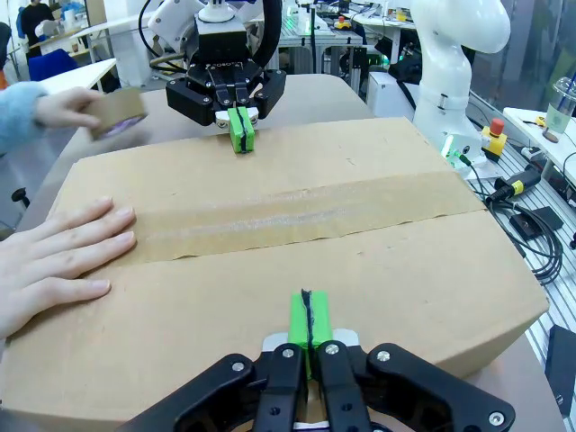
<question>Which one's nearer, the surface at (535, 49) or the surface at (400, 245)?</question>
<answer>the surface at (400, 245)</answer>
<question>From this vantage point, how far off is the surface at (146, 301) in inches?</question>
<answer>about 6.8 inches</answer>
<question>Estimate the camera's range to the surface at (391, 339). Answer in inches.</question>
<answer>about 6.1 inches</answer>
